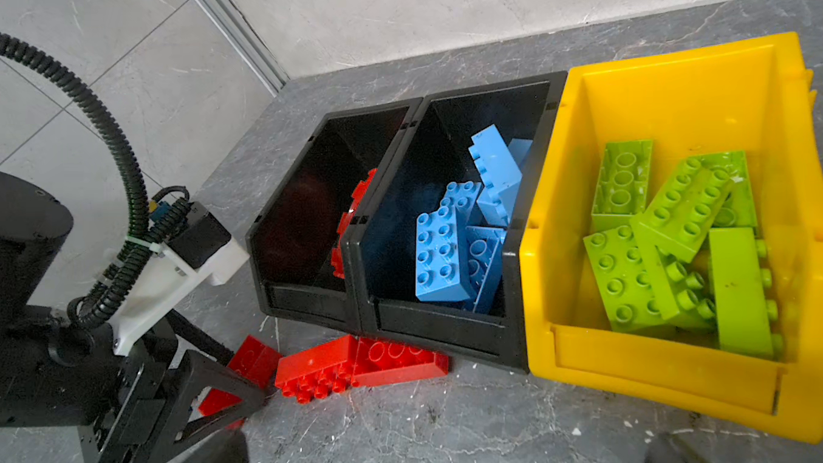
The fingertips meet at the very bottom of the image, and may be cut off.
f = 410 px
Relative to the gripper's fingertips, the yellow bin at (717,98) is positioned 0.16 meters right, 0.04 meters up and 0.18 meters forward.
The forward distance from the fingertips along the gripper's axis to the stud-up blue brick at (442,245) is 0.17 meters.
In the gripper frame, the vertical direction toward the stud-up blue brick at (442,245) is down.
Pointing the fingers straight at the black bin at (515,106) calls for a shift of 0.05 meters right and 0.02 meters up.
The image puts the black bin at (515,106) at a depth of 0.30 meters.
